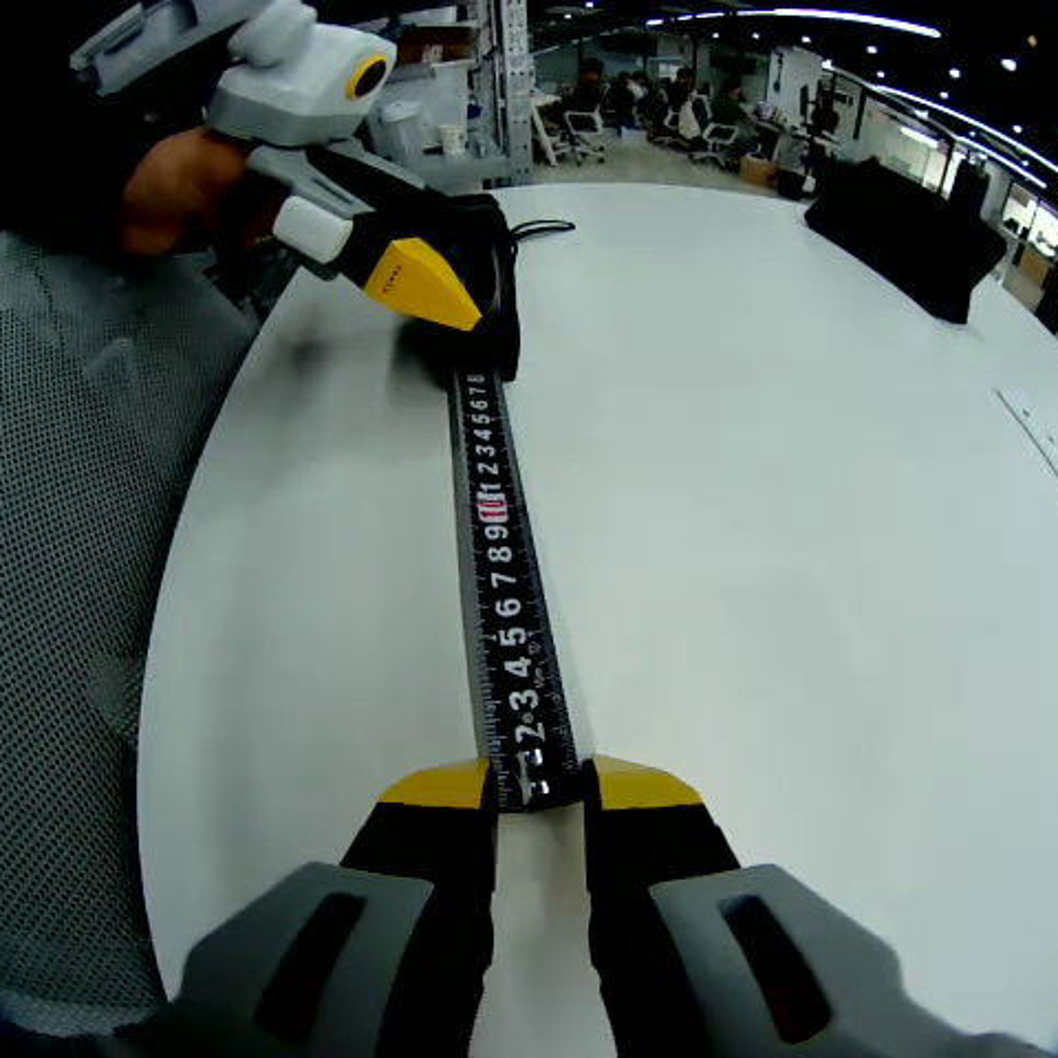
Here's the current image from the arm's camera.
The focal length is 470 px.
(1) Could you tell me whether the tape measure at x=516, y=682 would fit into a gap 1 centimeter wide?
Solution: no
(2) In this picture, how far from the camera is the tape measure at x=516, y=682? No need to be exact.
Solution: 13 centimeters
